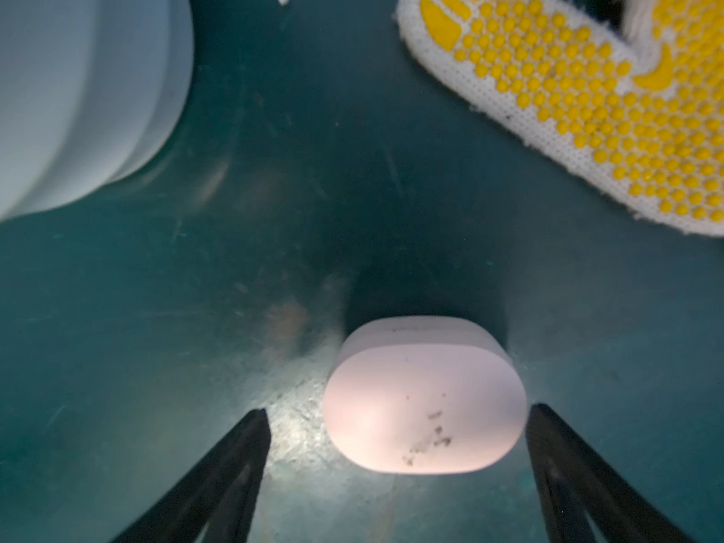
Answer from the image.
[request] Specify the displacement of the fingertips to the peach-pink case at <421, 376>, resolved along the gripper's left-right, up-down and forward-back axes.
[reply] 10 mm right, 19 mm up, 0 mm back
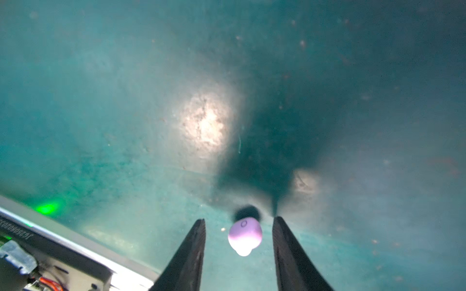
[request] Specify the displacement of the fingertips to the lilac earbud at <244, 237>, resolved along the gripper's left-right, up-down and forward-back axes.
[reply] 7 mm right, 6 mm down, 2 mm back
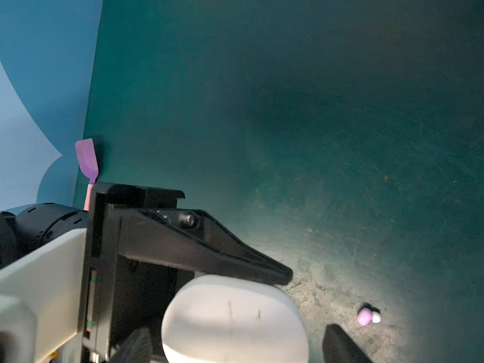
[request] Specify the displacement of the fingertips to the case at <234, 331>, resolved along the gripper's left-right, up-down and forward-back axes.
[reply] 3 mm right, 0 mm up, 2 mm forward
